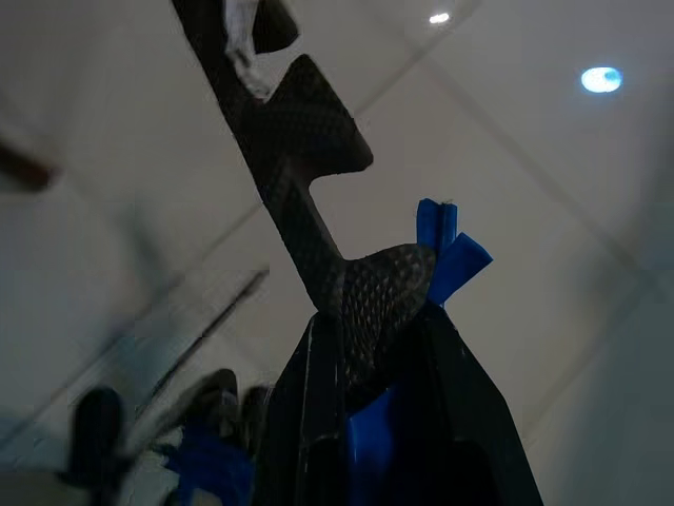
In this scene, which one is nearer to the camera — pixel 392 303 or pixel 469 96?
pixel 392 303

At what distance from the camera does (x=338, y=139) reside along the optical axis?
11.5 cm

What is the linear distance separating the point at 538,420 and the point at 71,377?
0.66 metres

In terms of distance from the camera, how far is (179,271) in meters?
0.63

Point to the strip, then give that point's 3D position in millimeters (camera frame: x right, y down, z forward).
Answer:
[304, 128], at (-9, -33, 116)

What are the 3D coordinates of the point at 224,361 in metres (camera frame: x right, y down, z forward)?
(-0.157, 0.159, 0.599)

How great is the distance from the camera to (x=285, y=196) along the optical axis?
0.352ft

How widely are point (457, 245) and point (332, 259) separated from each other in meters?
0.03

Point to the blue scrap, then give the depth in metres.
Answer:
[450,251], 0.101 metres

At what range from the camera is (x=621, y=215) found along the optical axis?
74.3 cm

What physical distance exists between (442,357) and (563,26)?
38.13 inches

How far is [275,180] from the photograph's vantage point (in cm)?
11.1

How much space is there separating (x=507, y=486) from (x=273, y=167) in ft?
0.28

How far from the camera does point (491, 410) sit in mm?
73

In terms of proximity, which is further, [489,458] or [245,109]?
[245,109]

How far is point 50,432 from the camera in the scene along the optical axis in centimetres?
57.2

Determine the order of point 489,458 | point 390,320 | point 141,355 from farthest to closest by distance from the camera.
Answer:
point 141,355 → point 390,320 → point 489,458

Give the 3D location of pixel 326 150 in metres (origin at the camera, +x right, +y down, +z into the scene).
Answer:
(-0.003, -0.026, 0.114)

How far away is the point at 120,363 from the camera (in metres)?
0.60
